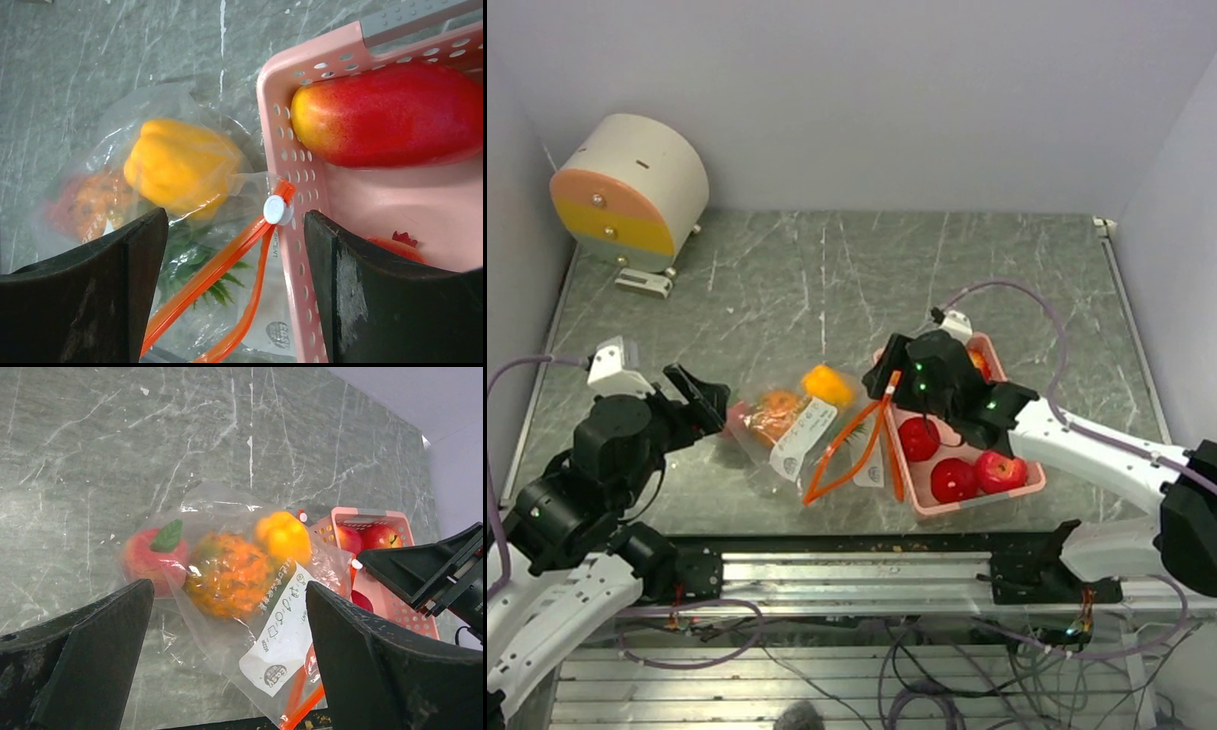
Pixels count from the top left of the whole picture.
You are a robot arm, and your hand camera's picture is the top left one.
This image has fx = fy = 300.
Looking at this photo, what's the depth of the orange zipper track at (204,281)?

16.3 cm

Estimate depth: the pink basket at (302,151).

21.4 cm

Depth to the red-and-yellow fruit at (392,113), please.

16.5 cm

